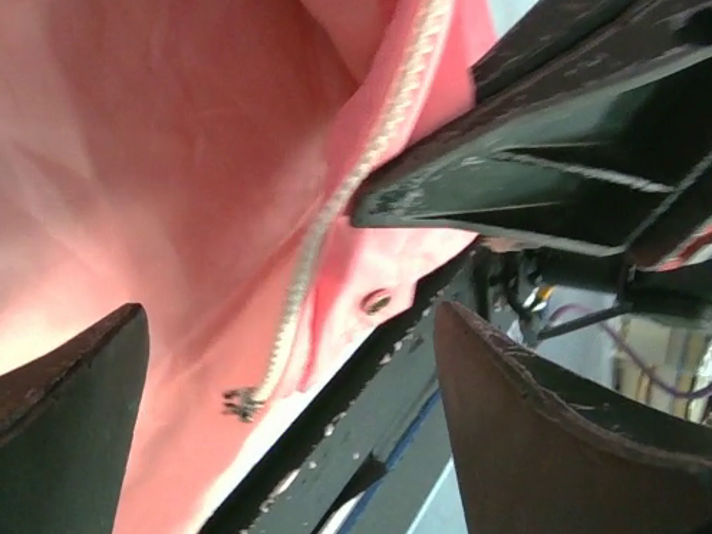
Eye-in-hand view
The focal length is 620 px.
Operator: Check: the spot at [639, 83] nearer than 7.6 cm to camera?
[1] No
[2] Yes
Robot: [1]
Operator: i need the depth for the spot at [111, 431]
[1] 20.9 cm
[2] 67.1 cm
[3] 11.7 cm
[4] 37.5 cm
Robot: [3]
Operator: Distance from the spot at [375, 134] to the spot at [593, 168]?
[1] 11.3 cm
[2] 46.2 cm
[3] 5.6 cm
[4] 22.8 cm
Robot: [3]
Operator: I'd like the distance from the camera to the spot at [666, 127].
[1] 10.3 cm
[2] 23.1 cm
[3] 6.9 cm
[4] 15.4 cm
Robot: [4]
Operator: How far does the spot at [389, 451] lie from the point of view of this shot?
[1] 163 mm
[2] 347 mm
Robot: [2]
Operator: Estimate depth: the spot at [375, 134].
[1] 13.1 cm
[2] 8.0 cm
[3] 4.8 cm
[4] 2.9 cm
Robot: [1]
